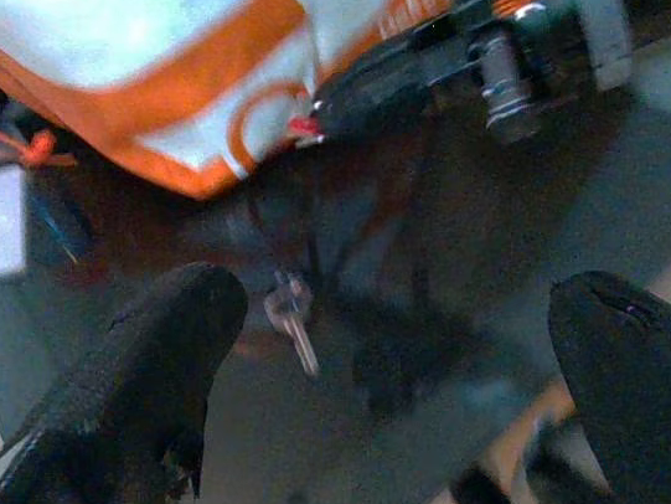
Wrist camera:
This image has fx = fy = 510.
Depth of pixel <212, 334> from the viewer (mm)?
Approx. 87 mm.
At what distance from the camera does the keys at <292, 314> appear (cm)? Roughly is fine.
Approx. 23 cm.
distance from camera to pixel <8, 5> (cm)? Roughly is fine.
Approx. 20 cm.
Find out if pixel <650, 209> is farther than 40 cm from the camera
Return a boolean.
False
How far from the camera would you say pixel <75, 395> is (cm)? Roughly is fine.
Approx. 6 cm.
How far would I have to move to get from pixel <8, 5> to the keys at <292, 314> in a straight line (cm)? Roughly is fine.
Approx. 17 cm.
